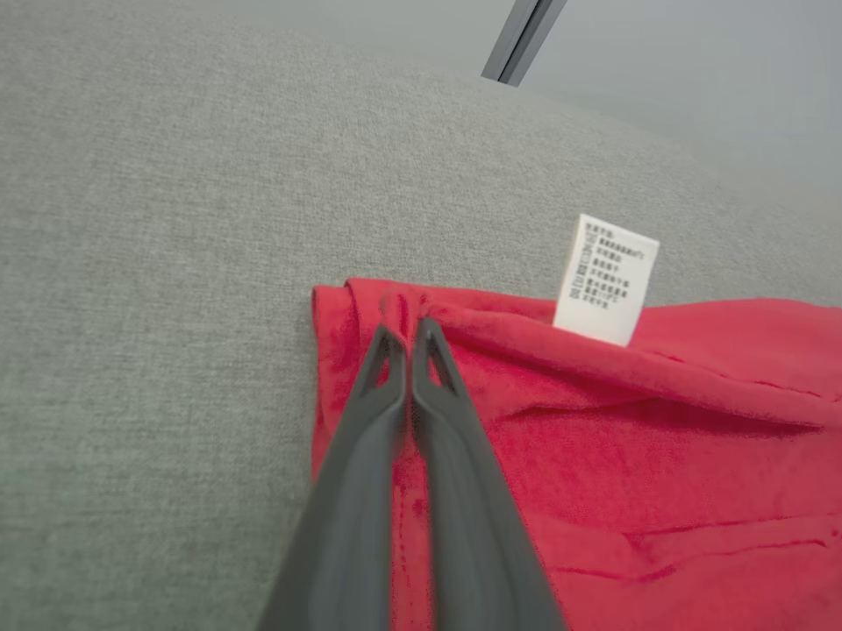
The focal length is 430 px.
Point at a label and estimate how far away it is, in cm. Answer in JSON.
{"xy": [605, 280], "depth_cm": 12.0}
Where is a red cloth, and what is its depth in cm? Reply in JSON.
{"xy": [692, 455], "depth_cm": 15.9}
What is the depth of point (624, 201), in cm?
25.8
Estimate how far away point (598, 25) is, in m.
0.568
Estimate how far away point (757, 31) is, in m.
0.586
